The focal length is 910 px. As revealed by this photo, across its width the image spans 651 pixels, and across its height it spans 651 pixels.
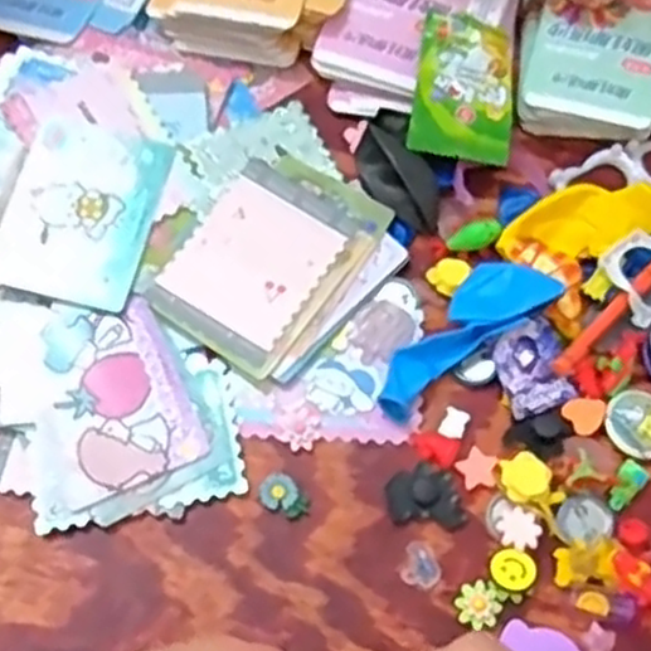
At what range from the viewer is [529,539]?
0.376 metres

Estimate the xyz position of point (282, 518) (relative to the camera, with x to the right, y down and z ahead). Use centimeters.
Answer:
(-1.8, 8.2, 38.8)

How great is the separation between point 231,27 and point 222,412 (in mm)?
195

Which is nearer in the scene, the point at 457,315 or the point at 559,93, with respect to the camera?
the point at 457,315

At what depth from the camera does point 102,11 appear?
1.578ft

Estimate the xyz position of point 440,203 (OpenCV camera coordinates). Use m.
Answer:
(0.056, -0.060, 0.446)

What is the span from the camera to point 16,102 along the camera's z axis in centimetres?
44.4

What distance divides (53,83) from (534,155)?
23.9 centimetres

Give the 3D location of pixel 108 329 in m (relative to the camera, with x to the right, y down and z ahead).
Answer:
(-0.097, 0.002, 0.413)

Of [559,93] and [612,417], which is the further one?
[559,93]

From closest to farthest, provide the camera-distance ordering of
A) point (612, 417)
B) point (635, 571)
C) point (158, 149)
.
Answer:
point (635, 571) < point (612, 417) < point (158, 149)

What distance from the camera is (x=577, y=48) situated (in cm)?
46.3

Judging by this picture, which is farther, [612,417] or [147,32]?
[147,32]

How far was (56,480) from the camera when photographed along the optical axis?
0.389 m

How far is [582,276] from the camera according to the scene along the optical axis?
1.400 feet

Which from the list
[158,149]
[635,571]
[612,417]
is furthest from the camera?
[158,149]

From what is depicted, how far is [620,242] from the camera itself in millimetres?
423

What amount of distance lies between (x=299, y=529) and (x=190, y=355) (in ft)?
0.302

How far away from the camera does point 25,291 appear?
0.421 metres

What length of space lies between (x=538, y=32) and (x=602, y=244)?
0.124m

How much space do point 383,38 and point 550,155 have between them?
10.5 centimetres

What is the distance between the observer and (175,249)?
42.7 cm

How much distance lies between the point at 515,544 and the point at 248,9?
0.289 m
